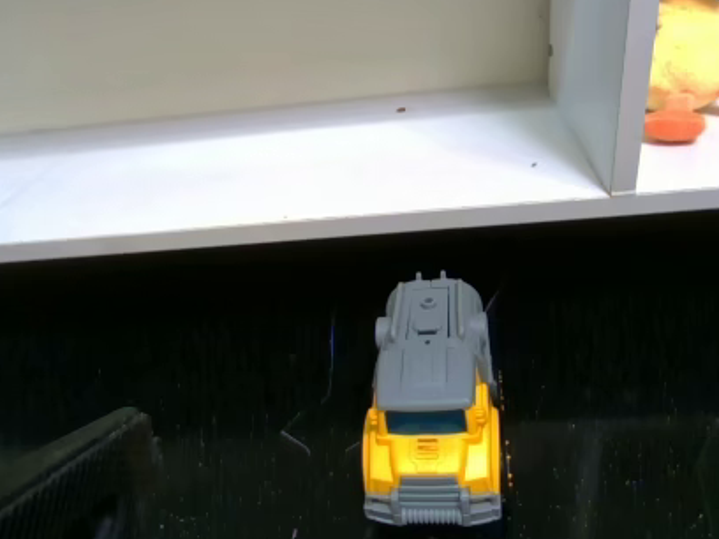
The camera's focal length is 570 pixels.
Relative to the camera, point [663, 32] is deeper than point [400, 365] by eight centimetres.
Comparing point [561, 76] with point [610, 203], the nearer to the camera is point [610, 203].
Measured in 3D, the distance from point [642, 446] to point [617, 365] is six centimetres.
Checking point [617, 365] against point [436, 20], the farther from the camera turns out to be point [436, 20].
The picture puts point [642, 446] at a depth of twenty-six centimetres.
